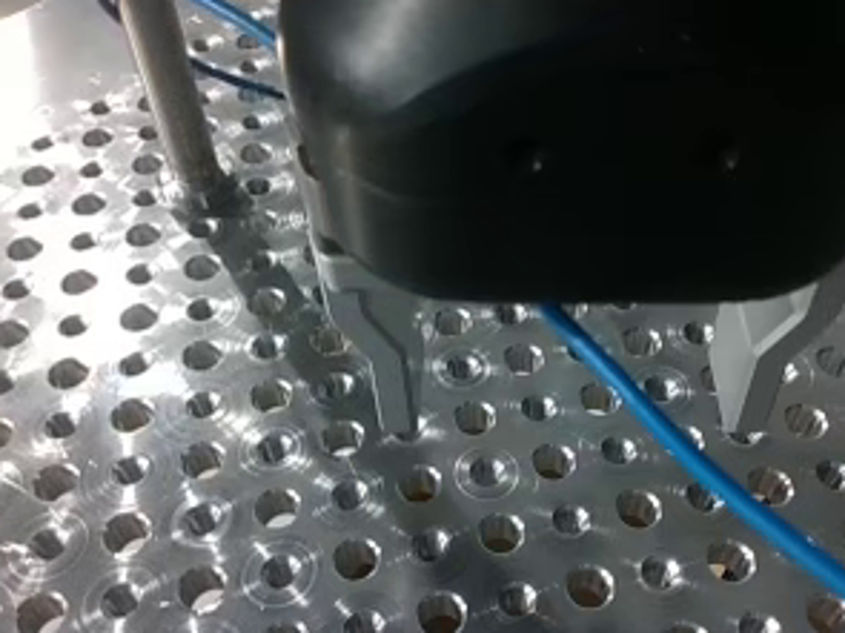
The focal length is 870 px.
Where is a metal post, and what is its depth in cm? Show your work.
Position in the image: (141, 27)
Edge pixels: (153, 106), (196, 92)
Size in pixels = sqrt((196 - 153)^2 + (106 - 92)^2) = 45 px
True size ≈ 1.0 cm
Depth = focal length * true size / size in pixels = 870 * 1.0 / 45 = 19.3 cm
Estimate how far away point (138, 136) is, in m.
0.247
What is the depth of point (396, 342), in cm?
14.9
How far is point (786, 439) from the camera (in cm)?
18.9
